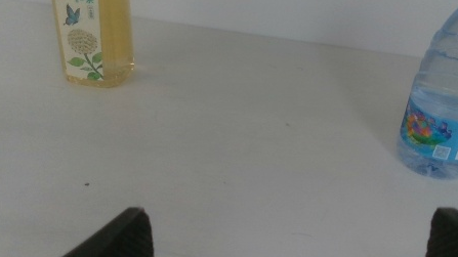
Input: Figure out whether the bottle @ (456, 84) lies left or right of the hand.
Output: The answer is right.
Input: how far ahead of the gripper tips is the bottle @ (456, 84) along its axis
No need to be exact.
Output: The bottle @ (456, 84) is 0.24 metres ahead.
